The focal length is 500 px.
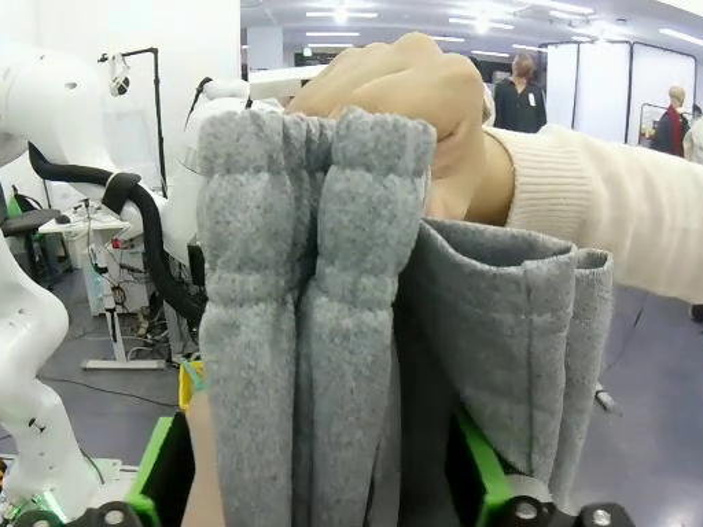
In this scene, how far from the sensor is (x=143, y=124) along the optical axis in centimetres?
228.5

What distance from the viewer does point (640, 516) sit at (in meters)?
1.48

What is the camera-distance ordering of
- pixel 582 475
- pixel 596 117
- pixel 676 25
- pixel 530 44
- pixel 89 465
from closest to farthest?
1. pixel 89 465
2. pixel 582 475
3. pixel 676 25
4. pixel 596 117
5. pixel 530 44

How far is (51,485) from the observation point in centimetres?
65.9

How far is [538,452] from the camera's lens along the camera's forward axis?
10.4 cm

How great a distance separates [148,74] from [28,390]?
2088 mm

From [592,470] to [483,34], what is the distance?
5996 millimetres

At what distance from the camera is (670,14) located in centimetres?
367.8

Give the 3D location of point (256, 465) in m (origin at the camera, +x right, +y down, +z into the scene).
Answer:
(-0.022, 0.048, 0.110)

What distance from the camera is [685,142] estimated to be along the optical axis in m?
3.11

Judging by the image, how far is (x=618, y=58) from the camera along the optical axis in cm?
470.9

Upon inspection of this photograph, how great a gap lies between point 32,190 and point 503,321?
4.42m

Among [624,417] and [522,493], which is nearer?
[522,493]

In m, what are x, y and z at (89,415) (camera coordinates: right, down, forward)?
(-1.220, 0.701, 2.035)

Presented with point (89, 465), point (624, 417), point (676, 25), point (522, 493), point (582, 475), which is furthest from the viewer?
point (676, 25)

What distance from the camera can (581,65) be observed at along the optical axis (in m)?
5.22

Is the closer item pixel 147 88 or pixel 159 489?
pixel 159 489

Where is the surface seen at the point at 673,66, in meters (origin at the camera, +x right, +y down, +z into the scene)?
(3.581, -2.219, 4.425)

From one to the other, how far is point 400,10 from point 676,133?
3875 mm

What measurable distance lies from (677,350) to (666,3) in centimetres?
307.3

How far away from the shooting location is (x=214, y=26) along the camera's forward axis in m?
3.47

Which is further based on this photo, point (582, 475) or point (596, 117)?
point (596, 117)

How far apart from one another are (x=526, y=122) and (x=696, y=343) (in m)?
2.39
